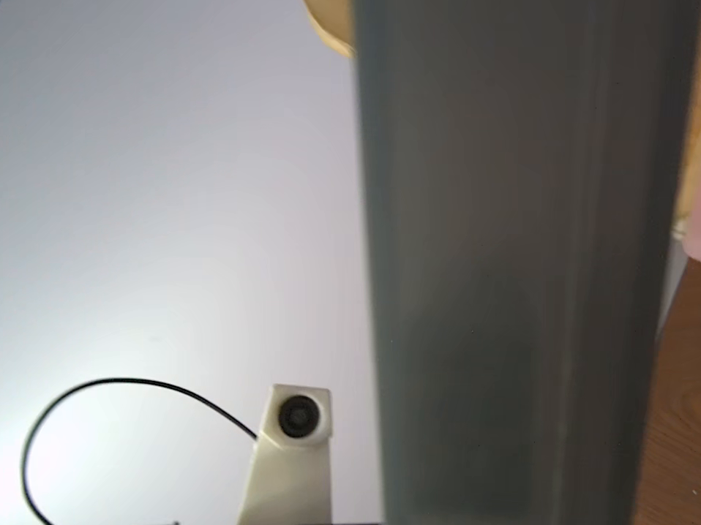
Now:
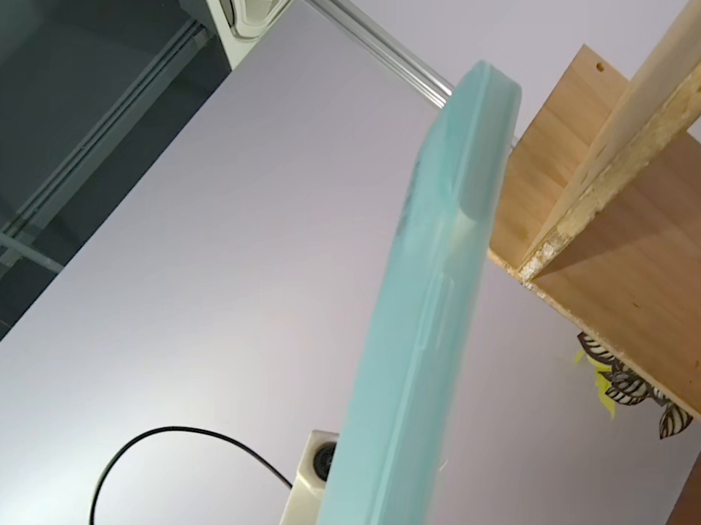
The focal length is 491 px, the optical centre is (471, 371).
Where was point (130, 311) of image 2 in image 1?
[19, 236]
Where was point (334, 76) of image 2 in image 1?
out of view
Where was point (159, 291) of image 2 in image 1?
[43, 206]
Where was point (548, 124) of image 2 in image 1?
out of view
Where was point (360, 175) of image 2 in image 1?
[239, 15]
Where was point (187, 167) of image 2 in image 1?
[28, 45]
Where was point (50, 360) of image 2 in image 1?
out of view
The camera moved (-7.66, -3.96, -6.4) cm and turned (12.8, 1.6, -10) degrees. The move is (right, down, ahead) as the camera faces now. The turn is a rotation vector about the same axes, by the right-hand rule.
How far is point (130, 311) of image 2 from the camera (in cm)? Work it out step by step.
In image 1: (19, 236)
Lens distortion: small, but non-square pixels can throw off triangulation
Depth by eye ≈ 69.1 cm
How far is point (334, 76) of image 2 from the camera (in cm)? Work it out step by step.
In image 1: out of view, so can't triangulate
Depth by eye ≈ 78.5 cm
